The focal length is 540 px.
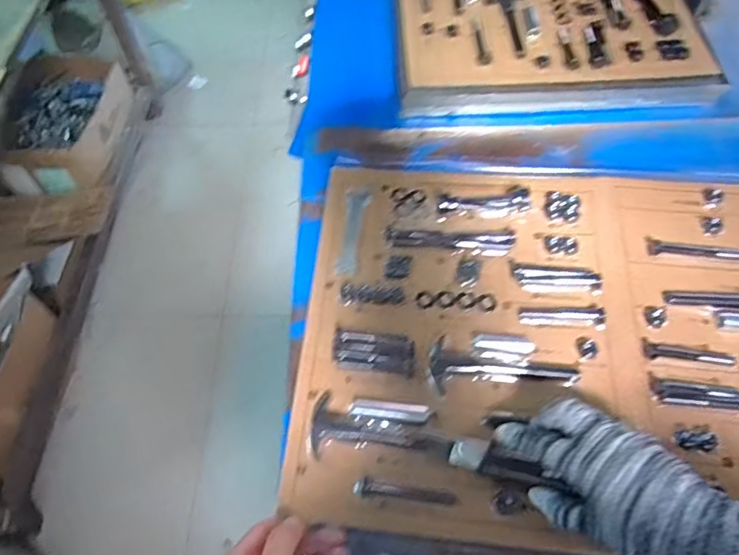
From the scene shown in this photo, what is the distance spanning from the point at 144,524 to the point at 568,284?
1.334 m

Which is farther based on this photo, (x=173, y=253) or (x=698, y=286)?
(x=173, y=253)

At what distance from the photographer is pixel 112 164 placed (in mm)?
1973

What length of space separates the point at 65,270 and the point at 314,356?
1549 millimetres

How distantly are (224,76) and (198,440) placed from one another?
1782 mm

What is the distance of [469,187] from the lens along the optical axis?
0.643 m

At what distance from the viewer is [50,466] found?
4.797 feet

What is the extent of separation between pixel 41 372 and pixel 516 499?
148.8 cm

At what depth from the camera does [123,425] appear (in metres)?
1.537

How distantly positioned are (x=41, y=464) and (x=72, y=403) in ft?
0.595

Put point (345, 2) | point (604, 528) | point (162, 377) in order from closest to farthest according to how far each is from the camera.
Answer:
point (604, 528) → point (345, 2) → point (162, 377)

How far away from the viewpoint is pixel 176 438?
1522 millimetres

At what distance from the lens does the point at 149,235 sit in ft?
6.220

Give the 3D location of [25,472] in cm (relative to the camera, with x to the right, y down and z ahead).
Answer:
(-90.4, 51.1, 138.4)

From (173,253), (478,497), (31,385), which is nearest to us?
(478,497)

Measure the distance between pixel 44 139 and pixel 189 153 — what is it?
1.756ft

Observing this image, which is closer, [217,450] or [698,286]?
[698,286]

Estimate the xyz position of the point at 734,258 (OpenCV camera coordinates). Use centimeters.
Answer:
(37.8, -1.9, 58.7)

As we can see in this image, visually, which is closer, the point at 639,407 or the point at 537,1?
the point at 639,407

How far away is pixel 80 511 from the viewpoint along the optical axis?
1412mm

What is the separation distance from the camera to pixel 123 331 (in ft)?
5.576

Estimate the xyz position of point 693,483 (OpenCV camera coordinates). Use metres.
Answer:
(0.223, 0.142, 0.390)

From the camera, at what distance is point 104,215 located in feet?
6.019
